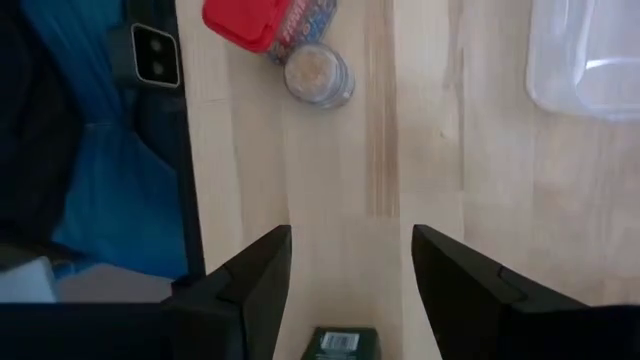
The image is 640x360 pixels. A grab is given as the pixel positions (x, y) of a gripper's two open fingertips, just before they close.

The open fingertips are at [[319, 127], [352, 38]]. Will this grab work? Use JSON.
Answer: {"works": true}

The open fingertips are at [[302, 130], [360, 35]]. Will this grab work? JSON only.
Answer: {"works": true}

